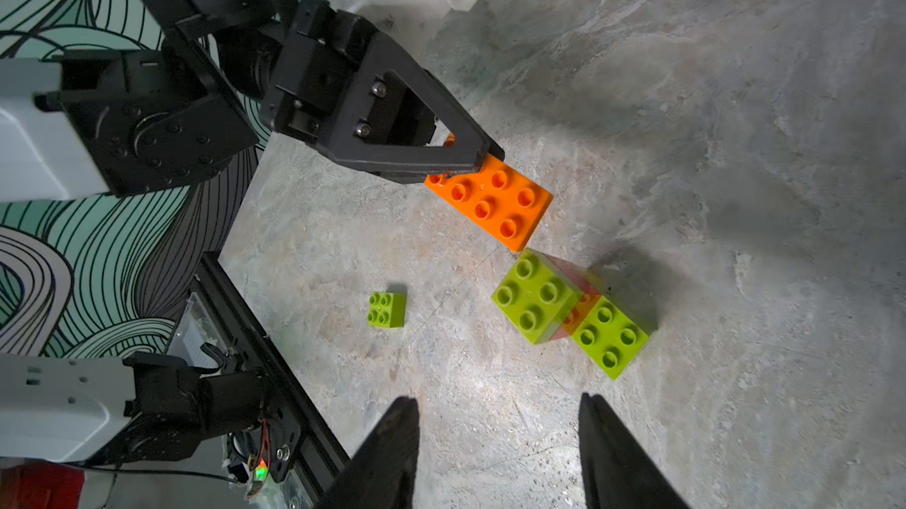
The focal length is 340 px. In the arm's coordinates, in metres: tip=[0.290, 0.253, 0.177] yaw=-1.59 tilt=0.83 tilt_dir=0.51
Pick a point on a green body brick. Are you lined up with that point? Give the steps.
Green body brick: at (610, 338)
Spot straight below the gripper: (593, 357)
Gap right in the picture: about 0.011 m
Gap up in the picture: about 0.010 m
Picture right, in the arm's axes = (cos(yaw), sin(yaw)) = (cos(-1.59), sin(-1.59)) = (-0.019, -1.000)
Picture up, in the arm's axes = (-sin(yaw), cos(yaw)) = (1.000, -0.019)
Move = gap right * picture right + gap up * picture up = 0.011 * (-0.019, -1.000) + 0.010 * (1.000, -0.019) = (0.010, -0.011) m
Goal = tip + move = (0.290, 0.253) + (0.010, -0.011) = (0.300, 0.242) m
Distance to move = sqrt(0.010^2 + (-0.011)^2) = 0.015 m
Lined up (within 0.02 m)? 0.015 < 0.02, so yes
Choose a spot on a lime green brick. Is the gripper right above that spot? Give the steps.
Lime green brick: at (537, 296)
Spot straight below the gripper: (593, 357)
Gap right in the picture: about -0.013 m
Gap up in the picture: about 0.032 m
Picture right, in the arm's axes = (cos(yaw), sin(yaw)) = (cos(-1.59), sin(-1.59)) = (-0.019, -1.000)
Picture up, in the arm's axes = (-sin(yaw), cos(yaw)) = (1.000, -0.019)
Move = gap right * picture right + gap up * picture up = -0.013 * (-0.019, -1.000) + 0.032 * (1.000, -0.019) = (0.032, 0.012) m
Goal = tip + move = (0.290, 0.253) + (0.032, 0.012) = (0.322, 0.265) m
Distance to move = sqrt(0.032^2 + 0.012^2) = 0.034 m
Lined up (within 0.02 m)? 0.034 >= 0.02, so no
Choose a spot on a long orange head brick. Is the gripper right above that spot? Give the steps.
Long orange head brick: at (497, 198)
Spot straight below the gripper: (593, 357)
Gap right in the picture: about -0.022 m
Gap up in the picture: about 0.074 m
Picture right, in the arm's axes = (cos(yaw), sin(yaw)) = (cos(-1.59), sin(-1.59)) = (-0.019, -1.000)
Picture up, in the arm's axes = (-sin(yaw), cos(yaw)) = (1.000, -0.019)
Move = gap right * picture right + gap up * picture up = -0.022 * (-0.019, -1.000) + 0.074 * (1.000, -0.019) = (0.074, 0.021) m
Goal = tip + move = (0.290, 0.253) + (0.074, 0.021) = (0.364, 0.274) m
Distance to move = sqrt(0.074^2 + 0.021^2) = 0.077 m
Lined up (within 0.02 m)? 0.077 >= 0.02, so no
